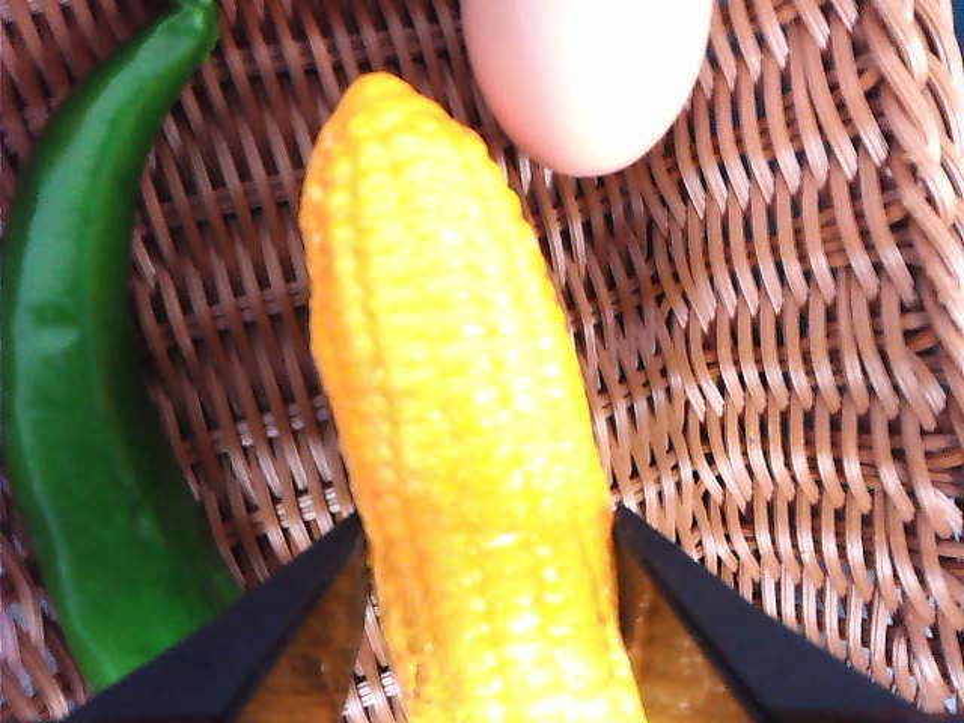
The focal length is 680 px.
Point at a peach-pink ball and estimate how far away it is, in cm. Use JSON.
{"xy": [588, 68], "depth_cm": 11.5}
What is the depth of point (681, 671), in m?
0.087
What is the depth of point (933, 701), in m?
0.137
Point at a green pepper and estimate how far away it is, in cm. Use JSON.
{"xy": [76, 408], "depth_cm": 11.2}
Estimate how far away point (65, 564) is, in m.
0.112
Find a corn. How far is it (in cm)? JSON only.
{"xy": [454, 424], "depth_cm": 10.2}
